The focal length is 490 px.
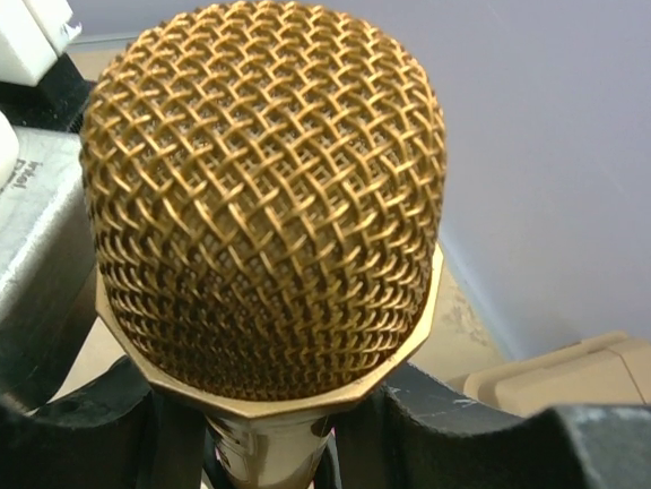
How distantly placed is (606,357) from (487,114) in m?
0.326

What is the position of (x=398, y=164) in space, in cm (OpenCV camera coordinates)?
(0.9, -1.0, 6.6)

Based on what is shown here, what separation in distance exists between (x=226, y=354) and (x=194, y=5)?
77.5 centimetres

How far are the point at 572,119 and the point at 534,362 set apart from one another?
11.29 inches

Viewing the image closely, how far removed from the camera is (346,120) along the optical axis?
0.065 meters

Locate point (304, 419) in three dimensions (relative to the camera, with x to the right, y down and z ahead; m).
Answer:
(-0.004, 0.030, 0.082)

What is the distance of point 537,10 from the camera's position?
569mm

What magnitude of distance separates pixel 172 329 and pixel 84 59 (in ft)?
2.167

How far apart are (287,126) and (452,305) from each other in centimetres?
66.8

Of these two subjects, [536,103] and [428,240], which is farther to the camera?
[536,103]

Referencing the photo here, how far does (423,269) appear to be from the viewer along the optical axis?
0.078 m

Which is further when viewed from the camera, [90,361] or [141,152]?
[90,361]

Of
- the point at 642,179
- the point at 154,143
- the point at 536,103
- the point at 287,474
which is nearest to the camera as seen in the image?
the point at 154,143

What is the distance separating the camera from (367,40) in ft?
0.235

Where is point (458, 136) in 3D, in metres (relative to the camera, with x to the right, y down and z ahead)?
(0.177, -0.145, 0.686)

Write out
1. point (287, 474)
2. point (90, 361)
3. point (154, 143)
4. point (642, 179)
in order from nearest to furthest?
point (154, 143), point (287, 474), point (90, 361), point (642, 179)

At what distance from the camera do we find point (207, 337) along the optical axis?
0.224 feet

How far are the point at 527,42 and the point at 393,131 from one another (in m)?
0.604

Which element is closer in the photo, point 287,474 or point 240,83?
point 240,83

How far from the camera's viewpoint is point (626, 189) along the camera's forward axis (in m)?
0.555

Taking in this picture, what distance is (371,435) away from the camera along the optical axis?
3.29 inches

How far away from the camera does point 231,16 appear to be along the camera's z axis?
71 mm

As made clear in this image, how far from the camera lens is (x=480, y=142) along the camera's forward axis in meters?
0.664
